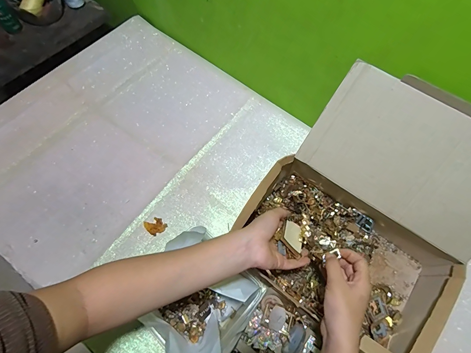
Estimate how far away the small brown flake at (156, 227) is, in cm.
55.2
